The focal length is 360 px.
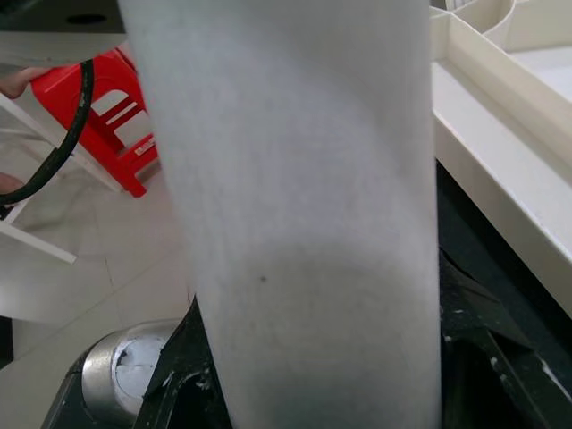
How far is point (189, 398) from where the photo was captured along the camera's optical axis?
6.0 cm

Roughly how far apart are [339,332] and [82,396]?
1.106 ft

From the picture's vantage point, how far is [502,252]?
0.641 ft

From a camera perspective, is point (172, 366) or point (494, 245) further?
point (494, 245)

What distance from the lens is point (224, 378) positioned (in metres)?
0.06

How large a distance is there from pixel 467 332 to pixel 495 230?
0.17 meters

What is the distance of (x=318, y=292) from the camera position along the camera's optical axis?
52 mm

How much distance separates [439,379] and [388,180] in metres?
0.04

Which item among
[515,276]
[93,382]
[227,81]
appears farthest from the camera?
[93,382]

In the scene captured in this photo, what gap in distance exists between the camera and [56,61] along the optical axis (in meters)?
0.11

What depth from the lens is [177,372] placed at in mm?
62

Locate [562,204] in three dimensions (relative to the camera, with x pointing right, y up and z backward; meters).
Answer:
(0.146, 0.003, -0.189)

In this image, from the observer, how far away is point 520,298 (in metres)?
0.18

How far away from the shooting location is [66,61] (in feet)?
0.37

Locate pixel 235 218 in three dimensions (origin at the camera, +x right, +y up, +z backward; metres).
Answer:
(-0.007, -0.001, -0.053)

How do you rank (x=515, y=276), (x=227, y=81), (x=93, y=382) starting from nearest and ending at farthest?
(x=227, y=81), (x=515, y=276), (x=93, y=382)

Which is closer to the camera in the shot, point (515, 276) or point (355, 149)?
point (355, 149)

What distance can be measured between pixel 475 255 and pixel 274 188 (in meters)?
0.18

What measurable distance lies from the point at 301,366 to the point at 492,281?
0.558 feet

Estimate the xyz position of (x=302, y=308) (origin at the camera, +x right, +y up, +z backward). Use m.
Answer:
(0.002, -0.014, -0.052)

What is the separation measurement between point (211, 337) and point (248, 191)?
0.087ft

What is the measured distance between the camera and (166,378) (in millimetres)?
62

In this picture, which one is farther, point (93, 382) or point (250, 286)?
point (93, 382)
